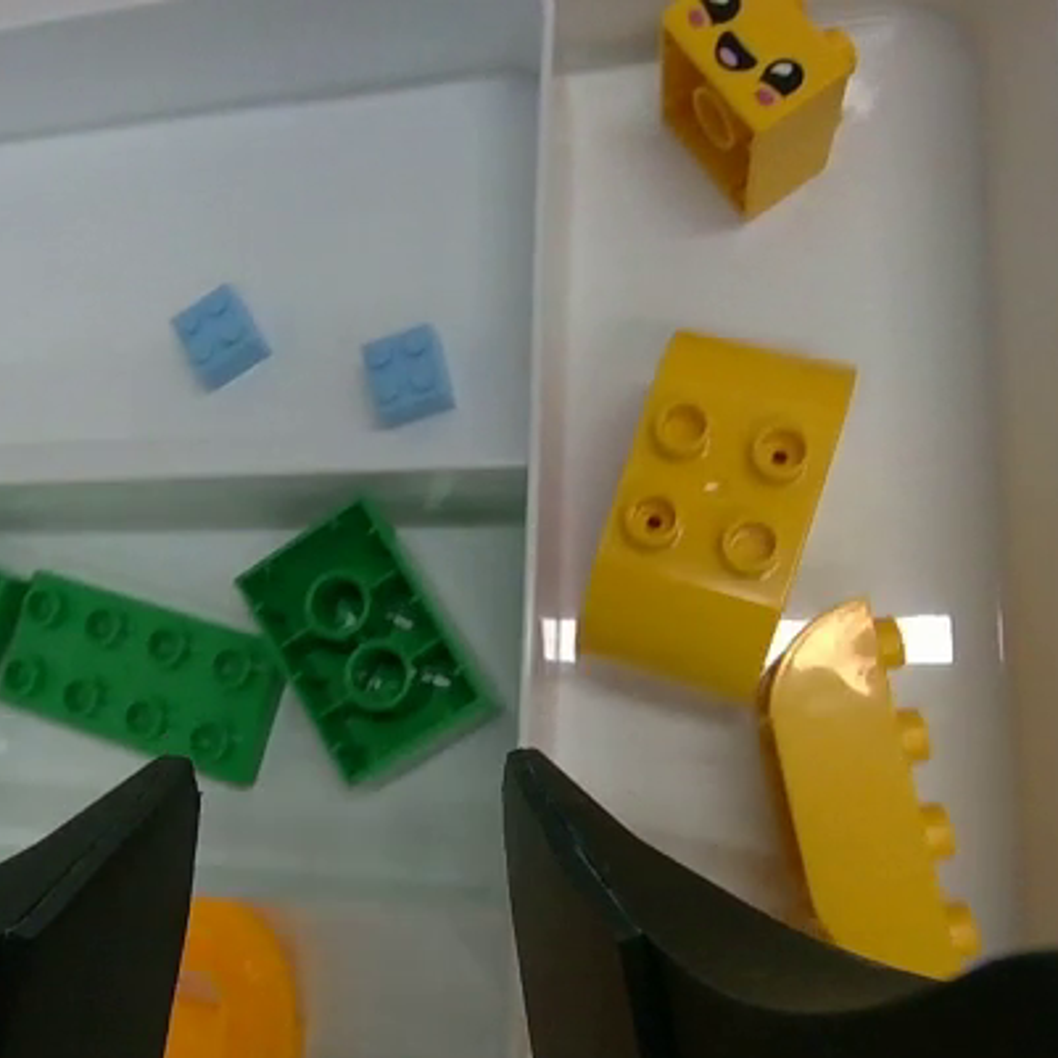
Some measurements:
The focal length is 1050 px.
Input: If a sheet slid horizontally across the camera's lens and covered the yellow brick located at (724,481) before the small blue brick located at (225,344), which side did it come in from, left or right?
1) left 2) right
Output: 2
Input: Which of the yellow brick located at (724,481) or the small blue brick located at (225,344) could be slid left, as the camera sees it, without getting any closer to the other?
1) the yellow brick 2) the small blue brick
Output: 2
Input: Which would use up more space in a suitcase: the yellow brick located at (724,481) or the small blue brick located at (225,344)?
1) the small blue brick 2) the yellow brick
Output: 2
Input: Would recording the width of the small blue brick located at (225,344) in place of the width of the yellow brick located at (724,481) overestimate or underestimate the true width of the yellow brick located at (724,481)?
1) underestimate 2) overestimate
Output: 1
